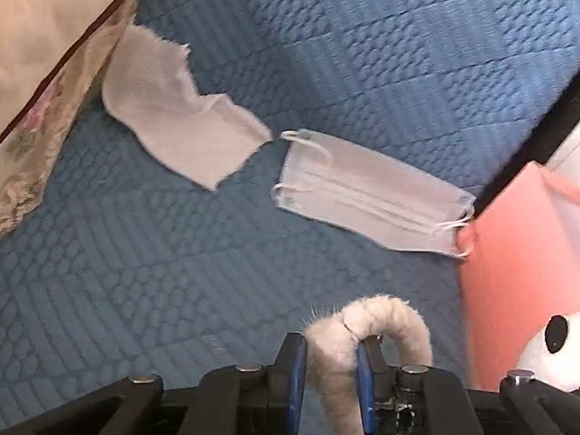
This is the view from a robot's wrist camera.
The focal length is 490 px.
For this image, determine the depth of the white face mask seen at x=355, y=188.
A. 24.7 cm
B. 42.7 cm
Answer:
B.
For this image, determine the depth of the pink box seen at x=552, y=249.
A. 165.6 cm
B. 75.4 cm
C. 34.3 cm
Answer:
C.
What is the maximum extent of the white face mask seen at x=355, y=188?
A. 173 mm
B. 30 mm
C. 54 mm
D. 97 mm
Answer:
A.
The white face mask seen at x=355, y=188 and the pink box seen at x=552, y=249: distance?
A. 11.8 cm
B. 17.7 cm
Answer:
B.
